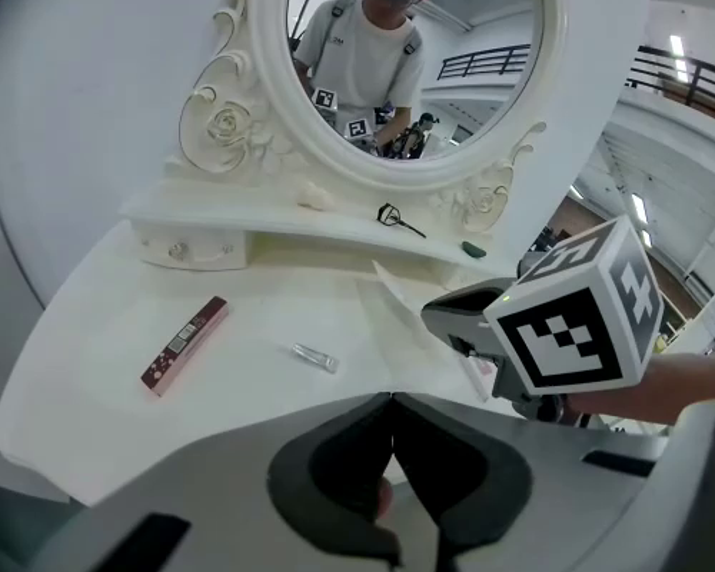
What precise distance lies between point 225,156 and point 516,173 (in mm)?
584

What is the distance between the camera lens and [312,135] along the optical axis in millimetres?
293

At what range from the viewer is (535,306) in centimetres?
8.0

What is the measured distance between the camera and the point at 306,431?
0.069 metres

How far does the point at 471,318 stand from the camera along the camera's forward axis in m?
0.161

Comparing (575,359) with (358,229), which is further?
(358,229)

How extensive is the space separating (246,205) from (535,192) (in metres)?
0.680

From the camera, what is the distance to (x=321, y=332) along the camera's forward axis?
27.8cm

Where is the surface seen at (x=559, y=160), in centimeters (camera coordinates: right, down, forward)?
(54.8, -36.0, 39.6)

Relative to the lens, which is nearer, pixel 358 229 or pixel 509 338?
pixel 509 338

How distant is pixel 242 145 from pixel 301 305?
26.3cm

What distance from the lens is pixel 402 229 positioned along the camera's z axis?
1.252 feet

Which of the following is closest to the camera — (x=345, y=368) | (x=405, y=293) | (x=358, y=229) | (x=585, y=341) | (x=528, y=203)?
(x=585, y=341)

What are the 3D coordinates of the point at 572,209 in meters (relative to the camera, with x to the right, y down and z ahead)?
(4.925, -1.855, 3.427)

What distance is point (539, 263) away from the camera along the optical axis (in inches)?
4.25

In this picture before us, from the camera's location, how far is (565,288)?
0.065 m

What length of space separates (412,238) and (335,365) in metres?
0.249

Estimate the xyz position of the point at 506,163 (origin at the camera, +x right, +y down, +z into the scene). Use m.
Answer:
(0.309, -0.266, 0.358)

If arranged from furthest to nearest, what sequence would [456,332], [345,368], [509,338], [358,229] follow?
[358,229]
[345,368]
[456,332]
[509,338]

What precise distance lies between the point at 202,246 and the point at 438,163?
0.414 metres

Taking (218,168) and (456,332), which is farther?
(218,168)

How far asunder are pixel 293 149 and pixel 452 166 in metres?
0.285

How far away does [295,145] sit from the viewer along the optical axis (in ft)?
1.011
